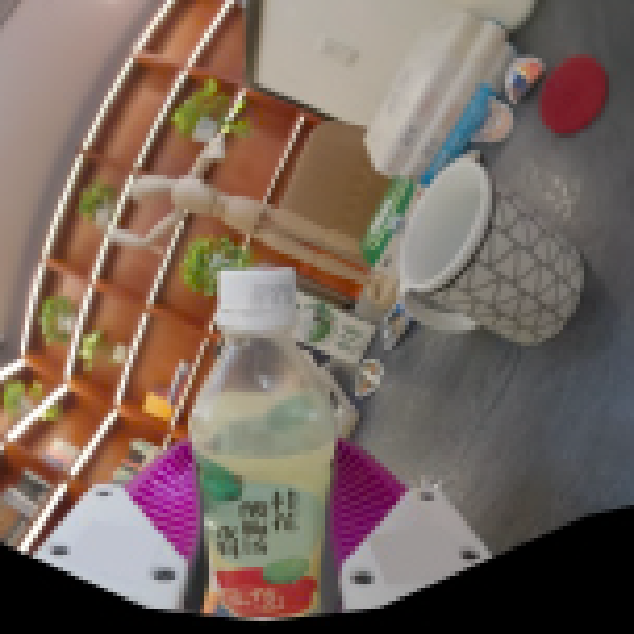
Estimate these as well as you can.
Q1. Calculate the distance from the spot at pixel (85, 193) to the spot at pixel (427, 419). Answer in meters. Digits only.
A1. 2.38

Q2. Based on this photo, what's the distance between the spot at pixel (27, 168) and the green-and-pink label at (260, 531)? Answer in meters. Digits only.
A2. 2.42

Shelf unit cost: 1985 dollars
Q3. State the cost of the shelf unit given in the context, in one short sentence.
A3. The shelf unit costs 1985 dollars.

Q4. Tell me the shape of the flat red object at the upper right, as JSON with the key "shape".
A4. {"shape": "round"}

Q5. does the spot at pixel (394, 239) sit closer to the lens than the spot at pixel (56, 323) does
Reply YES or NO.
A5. YES

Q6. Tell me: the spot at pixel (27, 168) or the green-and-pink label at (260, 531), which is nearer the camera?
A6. green-and-pink label at (260, 531)

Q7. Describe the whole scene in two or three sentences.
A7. A gripper with purple ridged fingers holds a clear plastic bottle of pale liquid with a white cap. Beyond it, a patterned mug, a red disc, a wooden mannequin figure and various small items are on a grey surface. Shelves with green potted plants fill the background on the left.

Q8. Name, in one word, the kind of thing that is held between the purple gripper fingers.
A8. Bottle

